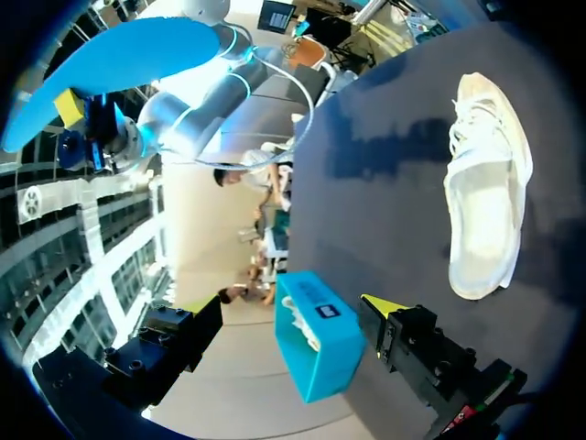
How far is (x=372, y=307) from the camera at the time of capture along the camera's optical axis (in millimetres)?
86

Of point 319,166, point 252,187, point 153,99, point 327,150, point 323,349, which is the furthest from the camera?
point 252,187

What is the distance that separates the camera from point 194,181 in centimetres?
201.6

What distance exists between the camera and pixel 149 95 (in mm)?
3584

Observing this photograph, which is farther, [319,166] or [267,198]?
[267,198]

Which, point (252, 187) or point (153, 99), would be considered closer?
point (153, 99)

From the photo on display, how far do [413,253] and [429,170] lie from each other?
0.15m

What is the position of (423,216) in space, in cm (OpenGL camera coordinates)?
(23.1, 1.3, -28.3)

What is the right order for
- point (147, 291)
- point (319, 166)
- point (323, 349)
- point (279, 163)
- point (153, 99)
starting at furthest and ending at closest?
1. point (147, 291)
2. point (279, 163)
3. point (319, 166)
4. point (323, 349)
5. point (153, 99)

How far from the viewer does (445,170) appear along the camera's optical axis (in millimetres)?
231

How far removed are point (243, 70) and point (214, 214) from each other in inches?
83.24

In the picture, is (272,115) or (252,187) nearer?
(272,115)

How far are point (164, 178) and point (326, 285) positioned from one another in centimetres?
219.1

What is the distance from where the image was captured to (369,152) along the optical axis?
0.42m

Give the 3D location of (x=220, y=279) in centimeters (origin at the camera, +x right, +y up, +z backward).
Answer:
(-100.4, -77.0, -253.3)

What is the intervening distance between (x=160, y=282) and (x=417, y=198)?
7.45 m

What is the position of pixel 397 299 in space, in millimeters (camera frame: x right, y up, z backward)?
(215, -151, -329)

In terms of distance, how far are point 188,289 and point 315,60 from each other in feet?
9.76

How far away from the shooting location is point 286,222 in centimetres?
213.4

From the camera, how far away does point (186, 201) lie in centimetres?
208.2

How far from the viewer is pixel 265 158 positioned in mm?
1724

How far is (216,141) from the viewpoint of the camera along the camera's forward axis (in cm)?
166.7

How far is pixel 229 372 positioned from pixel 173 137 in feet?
6.74
